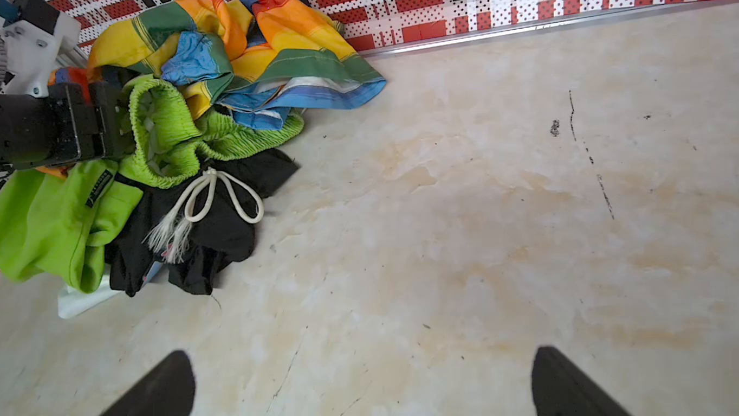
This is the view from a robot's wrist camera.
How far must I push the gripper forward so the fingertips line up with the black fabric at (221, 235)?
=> 24.7 cm
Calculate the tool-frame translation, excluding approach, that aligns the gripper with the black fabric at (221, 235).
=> left 14.7 cm, down 14.3 cm
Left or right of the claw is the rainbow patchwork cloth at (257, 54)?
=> left
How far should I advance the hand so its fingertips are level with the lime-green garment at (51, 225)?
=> 24.5 cm
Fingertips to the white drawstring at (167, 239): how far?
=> 33.6 cm
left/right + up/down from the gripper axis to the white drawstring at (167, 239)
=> left 19.6 cm, down 13.8 cm
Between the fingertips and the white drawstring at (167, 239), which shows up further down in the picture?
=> the fingertips
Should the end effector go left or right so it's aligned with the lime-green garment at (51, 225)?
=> left
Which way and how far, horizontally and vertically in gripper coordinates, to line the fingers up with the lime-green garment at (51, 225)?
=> left 31.6 cm, down 12.9 cm
